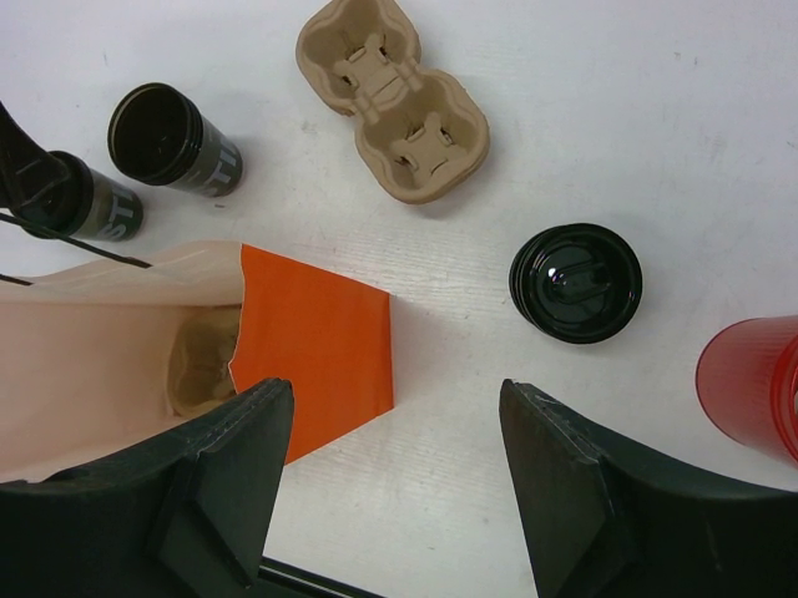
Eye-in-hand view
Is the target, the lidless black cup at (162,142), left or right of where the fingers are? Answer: left
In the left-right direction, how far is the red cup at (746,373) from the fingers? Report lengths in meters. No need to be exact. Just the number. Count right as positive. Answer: +0.23
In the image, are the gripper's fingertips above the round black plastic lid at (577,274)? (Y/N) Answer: N
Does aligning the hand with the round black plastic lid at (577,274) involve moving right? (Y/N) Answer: Y
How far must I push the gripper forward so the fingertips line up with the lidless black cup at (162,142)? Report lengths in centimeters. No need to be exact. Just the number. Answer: 31
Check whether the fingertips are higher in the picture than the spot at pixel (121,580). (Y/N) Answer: Y
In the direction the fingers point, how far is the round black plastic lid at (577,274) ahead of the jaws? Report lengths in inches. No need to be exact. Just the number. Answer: 7
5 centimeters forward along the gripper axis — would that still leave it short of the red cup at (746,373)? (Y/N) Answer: Y
